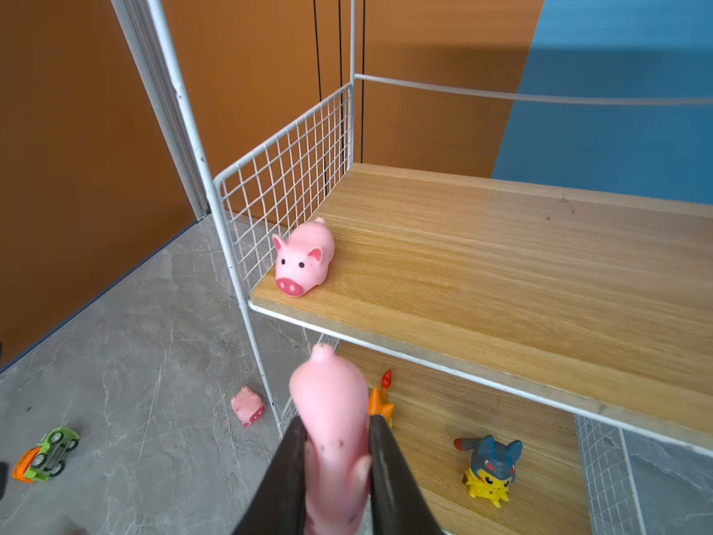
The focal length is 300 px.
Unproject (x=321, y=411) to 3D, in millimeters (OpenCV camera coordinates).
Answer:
(-10, 38, 86)

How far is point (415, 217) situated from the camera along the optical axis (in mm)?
236

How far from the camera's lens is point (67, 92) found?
1.414 ft

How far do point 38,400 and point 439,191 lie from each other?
21.95 inches

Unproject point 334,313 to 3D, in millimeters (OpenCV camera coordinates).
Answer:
(-13, 24, 169)

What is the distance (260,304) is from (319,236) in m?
0.05

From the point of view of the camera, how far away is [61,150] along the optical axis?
44.3cm

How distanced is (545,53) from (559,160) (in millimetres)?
123

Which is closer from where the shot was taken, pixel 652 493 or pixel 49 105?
pixel 652 493

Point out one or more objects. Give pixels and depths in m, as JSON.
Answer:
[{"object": "held pig", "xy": [330, 393], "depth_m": 0.089}, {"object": "standing pig", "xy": [305, 259], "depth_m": 0.165}]

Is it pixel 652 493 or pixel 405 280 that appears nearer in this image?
pixel 405 280

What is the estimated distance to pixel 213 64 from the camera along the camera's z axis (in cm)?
50.2

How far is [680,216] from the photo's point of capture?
0.754ft

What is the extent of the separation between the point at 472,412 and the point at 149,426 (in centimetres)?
39.3

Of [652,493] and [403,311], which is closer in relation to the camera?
[403,311]

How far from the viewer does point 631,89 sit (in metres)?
0.34

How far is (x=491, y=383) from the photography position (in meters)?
0.15

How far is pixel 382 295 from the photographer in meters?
0.18
